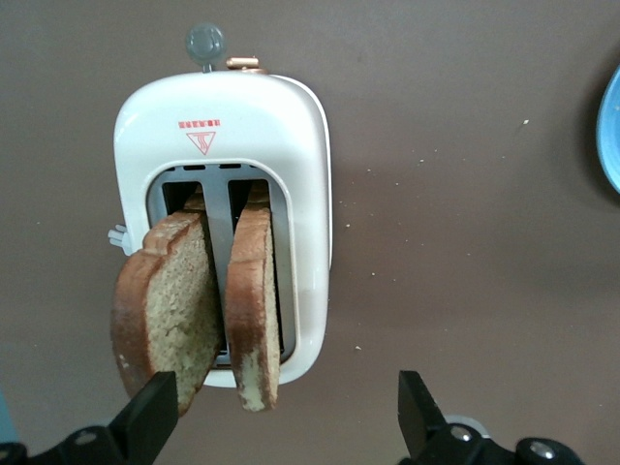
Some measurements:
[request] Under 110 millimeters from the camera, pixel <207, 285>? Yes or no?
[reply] No.
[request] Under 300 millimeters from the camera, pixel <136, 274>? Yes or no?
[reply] Yes.
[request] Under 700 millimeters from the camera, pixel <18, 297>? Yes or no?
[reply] Yes.
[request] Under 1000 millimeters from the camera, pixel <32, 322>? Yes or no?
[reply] Yes.
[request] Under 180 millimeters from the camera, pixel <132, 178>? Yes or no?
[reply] No.
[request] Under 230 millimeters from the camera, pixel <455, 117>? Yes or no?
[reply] No.
